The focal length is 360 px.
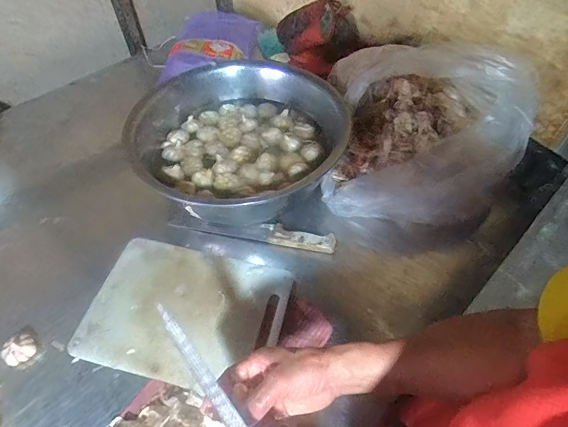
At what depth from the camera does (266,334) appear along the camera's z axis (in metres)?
0.62

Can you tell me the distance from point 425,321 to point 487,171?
32.6 centimetres

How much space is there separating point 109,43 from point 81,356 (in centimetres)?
101.6

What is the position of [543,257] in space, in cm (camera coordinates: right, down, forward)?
(116.3, 19.6, 163.2)

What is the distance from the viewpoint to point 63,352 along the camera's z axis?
627mm

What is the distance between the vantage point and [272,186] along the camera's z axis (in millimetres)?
743

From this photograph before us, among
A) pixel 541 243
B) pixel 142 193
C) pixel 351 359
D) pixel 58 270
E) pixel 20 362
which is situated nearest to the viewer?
pixel 351 359

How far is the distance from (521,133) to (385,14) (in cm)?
47.7

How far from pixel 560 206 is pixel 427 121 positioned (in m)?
1.29

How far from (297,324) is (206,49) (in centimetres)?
83.5

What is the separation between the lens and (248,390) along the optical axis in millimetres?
418

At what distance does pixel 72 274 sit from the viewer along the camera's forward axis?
2.432 feet

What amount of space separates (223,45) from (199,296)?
76.4 cm

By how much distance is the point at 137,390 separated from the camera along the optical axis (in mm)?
589

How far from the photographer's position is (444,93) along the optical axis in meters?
0.81

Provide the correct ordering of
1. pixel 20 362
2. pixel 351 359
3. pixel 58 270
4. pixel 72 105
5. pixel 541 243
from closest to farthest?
pixel 351 359, pixel 20 362, pixel 58 270, pixel 72 105, pixel 541 243

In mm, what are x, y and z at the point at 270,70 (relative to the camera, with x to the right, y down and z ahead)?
(-30, -334, 849)

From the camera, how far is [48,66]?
1.13 metres

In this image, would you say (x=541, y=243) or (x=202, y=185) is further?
(x=541, y=243)

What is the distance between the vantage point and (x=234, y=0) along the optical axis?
1.33 m

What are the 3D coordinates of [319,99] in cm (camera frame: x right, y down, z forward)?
(8.0, -26.1, 83.3)

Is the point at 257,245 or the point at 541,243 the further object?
the point at 541,243

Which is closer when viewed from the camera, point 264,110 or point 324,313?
point 324,313
